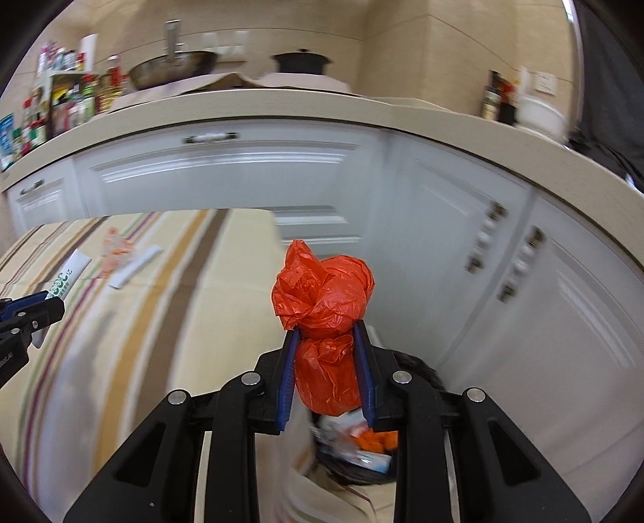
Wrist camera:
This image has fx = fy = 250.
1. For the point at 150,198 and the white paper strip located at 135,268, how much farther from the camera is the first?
Approximately 8.5 inches
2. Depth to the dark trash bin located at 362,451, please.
Approximately 14.0 inches
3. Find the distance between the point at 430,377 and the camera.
Approximately 16.7 inches
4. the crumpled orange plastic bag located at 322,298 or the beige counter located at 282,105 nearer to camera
The crumpled orange plastic bag
